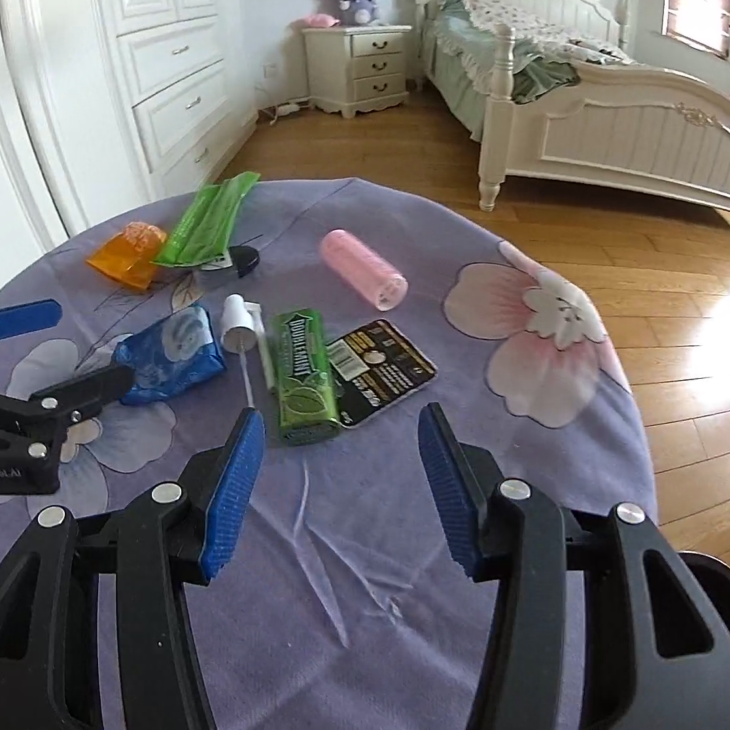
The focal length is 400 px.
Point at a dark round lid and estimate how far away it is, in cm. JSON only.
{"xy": [240, 260], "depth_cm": 29.3}
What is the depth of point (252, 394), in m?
0.220
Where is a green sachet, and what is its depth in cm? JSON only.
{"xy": [207, 227], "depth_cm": 31.8}
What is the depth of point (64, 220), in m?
0.735
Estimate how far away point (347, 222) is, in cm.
32.5
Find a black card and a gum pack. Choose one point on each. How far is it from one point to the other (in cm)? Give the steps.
Black card: pixel (384, 371), depth ≈ 22.3 cm
Gum pack: pixel (302, 377), depth ≈ 20.2 cm
Offset in the image plane ≈ 4.4 cm
Depth offset = 22.3 − 20.2 = 2.1 cm
Total distance = √(offset in the image plane² + depth offset²) = √(4.4² + 2.1²) = 4.9 cm
